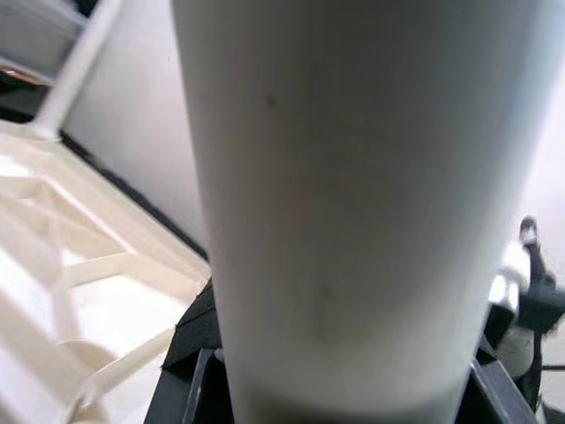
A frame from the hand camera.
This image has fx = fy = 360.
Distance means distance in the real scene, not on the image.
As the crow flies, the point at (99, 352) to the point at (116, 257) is 161 mm.
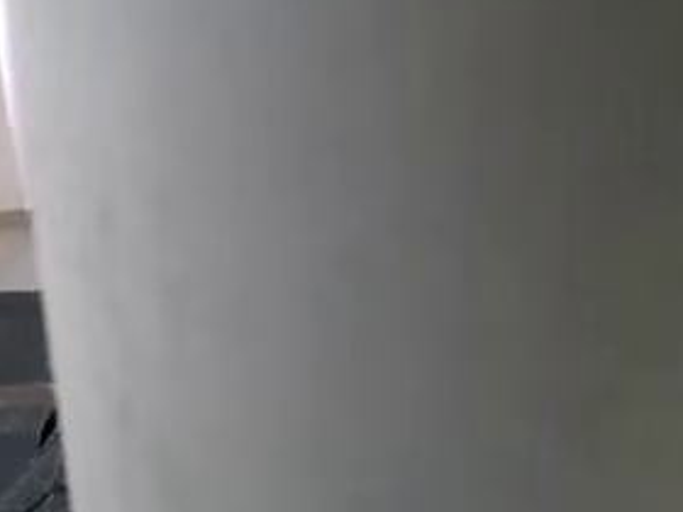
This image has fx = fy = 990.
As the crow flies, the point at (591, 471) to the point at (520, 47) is 21 mm.
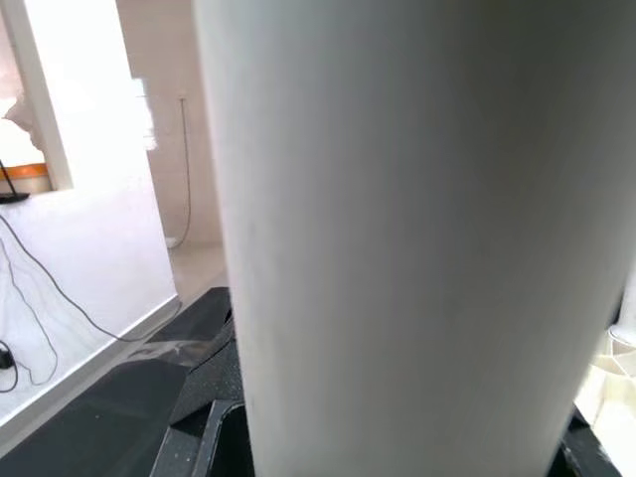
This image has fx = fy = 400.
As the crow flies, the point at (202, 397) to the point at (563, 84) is 67 mm.
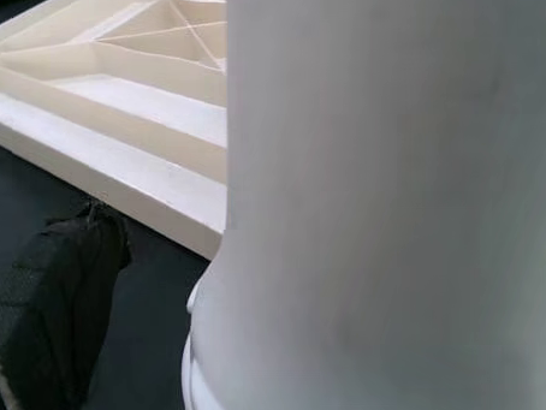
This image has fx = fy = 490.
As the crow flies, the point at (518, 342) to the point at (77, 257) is 64 mm.
